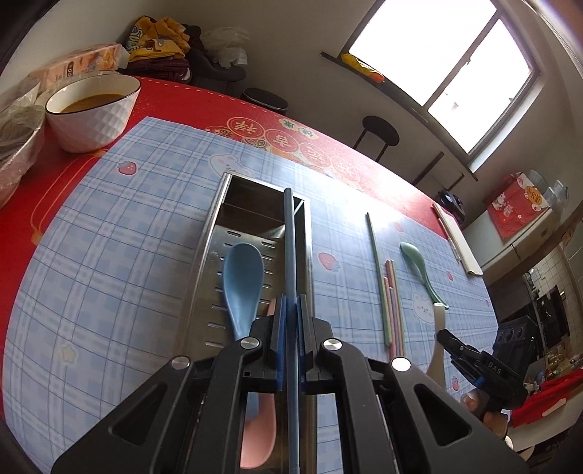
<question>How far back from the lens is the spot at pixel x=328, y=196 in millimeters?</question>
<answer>345 millimeters</answer>
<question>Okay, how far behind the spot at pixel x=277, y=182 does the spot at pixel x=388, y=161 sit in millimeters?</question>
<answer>1018 millimeters</answer>
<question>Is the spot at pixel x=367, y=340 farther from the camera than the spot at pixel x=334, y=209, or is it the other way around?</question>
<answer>the spot at pixel x=334, y=209</answer>
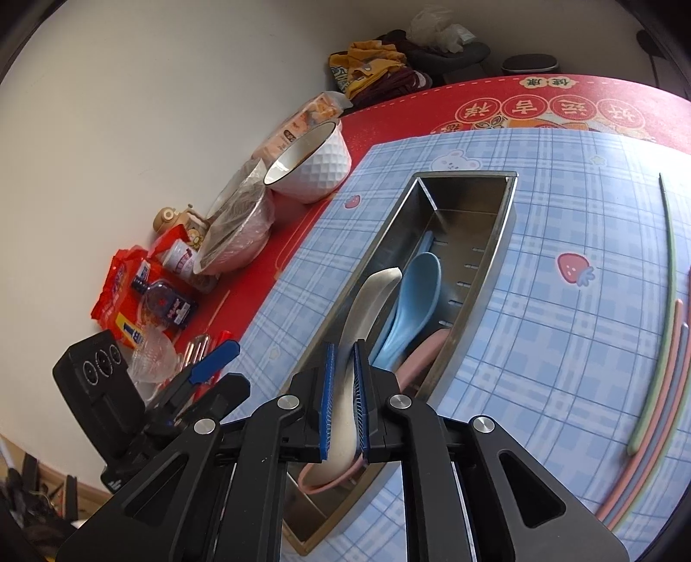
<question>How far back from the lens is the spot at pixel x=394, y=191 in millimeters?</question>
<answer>292 millimeters</answer>
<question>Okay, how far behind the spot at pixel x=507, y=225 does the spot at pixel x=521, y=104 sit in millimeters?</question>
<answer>85 millimeters</answer>
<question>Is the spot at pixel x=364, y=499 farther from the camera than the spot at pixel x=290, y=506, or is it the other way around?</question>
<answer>the spot at pixel x=290, y=506</answer>
